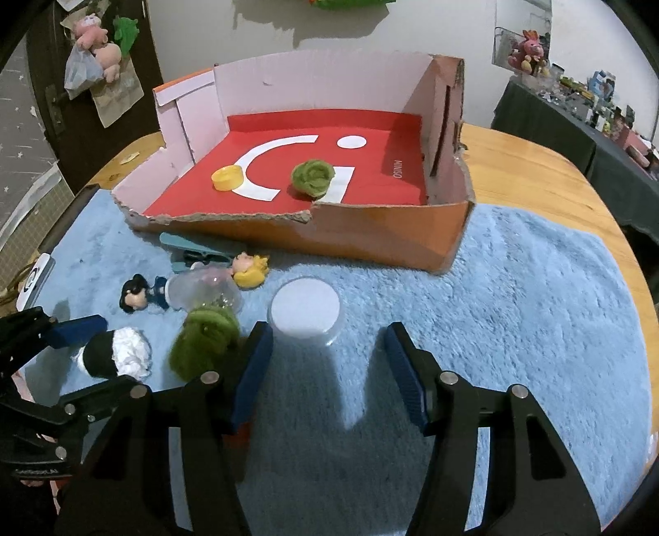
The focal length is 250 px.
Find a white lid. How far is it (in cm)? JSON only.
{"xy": [305, 309], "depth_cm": 12.7}
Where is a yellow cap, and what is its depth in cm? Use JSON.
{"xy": [227, 177], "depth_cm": 20.9}
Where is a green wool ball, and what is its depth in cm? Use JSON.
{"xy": [206, 342], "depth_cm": 10.3}
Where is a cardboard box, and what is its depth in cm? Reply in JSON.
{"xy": [371, 231], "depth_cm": 11.9}
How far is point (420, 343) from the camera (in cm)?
12.0
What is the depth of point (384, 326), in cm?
12.8
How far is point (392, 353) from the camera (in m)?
0.10
